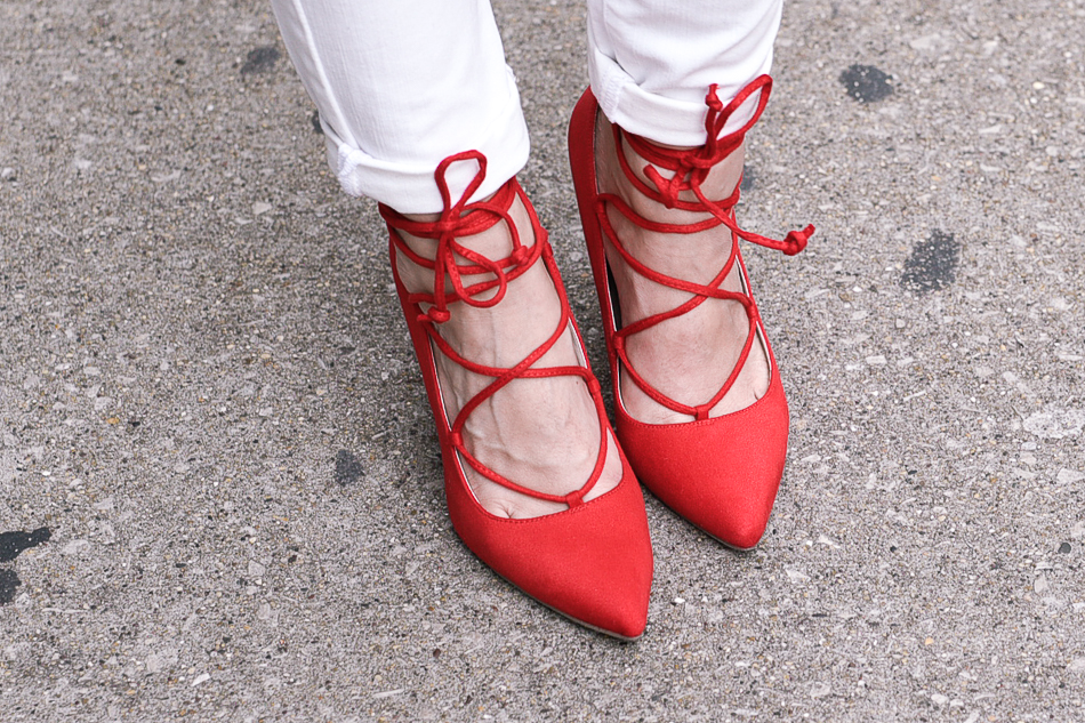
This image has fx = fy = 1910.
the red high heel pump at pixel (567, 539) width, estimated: 3.5 inches
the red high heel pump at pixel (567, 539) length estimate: 10.3 inches
